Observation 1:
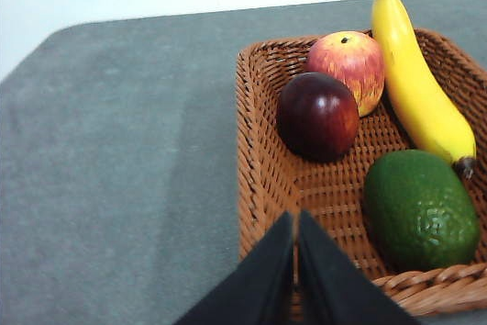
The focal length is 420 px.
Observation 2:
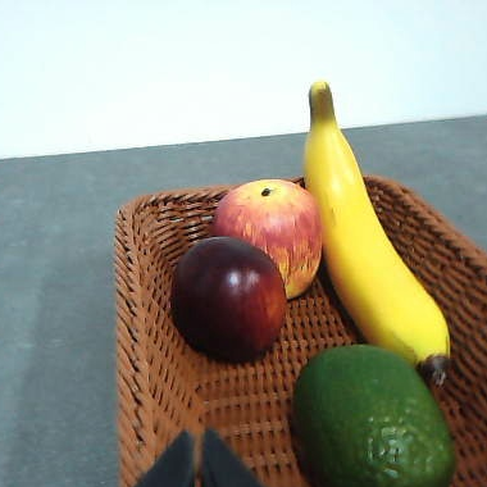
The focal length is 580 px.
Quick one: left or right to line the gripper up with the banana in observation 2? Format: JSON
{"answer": "right"}
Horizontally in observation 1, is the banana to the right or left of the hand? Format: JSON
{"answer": "right"}
